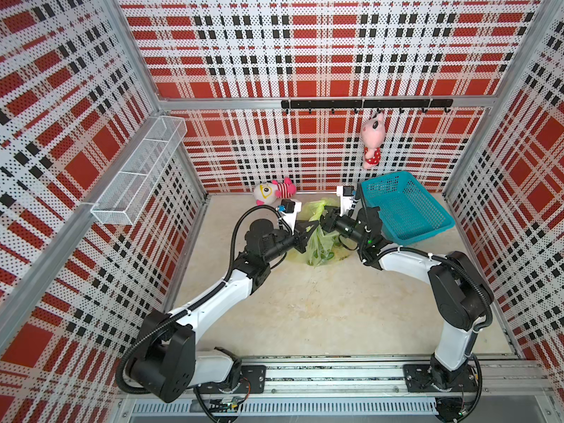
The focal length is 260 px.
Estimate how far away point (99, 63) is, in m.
0.692
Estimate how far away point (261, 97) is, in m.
0.919
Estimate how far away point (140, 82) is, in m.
0.837
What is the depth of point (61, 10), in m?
0.587
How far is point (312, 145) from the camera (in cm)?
108.9
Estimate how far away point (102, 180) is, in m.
0.680
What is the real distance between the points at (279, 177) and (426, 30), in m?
0.772
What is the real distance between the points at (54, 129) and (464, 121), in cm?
123.0
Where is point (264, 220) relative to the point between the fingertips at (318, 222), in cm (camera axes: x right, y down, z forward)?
-13.5, -0.9, -13.3
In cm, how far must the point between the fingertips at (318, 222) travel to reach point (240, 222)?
22.3
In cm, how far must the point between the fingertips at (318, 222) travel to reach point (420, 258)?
30.5
